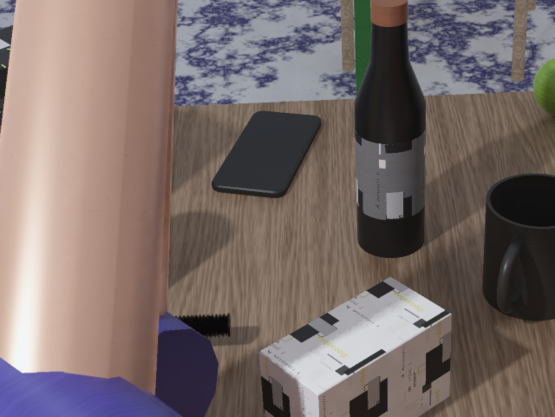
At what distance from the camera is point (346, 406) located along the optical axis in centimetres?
85.4

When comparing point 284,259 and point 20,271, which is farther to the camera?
point 284,259

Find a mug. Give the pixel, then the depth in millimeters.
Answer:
(520,247), 962 millimeters

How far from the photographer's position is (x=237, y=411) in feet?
3.072

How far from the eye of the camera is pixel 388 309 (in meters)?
0.901

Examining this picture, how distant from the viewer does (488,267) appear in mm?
1014

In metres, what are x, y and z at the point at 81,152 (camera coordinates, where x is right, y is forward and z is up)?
(-0.082, 0.521, 0.023)

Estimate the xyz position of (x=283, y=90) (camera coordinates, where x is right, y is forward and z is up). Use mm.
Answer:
(13, 2763, 261)

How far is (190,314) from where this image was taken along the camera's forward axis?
3.413 ft

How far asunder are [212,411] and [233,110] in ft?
1.558

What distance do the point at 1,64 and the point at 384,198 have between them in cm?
33.6

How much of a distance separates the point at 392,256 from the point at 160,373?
380 mm

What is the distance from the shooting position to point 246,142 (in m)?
1.262

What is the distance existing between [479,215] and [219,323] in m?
0.292

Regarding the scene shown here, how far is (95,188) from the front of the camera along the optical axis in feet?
1.695

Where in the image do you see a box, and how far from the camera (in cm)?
[362, 359], 85.6 cm

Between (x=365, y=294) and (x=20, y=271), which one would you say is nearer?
(x=20, y=271)

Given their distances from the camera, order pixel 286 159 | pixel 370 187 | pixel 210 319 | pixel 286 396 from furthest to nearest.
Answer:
pixel 286 159 → pixel 370 187 → pixel 210 319 → pixel 286 396

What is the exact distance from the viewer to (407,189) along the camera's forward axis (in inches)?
41.58
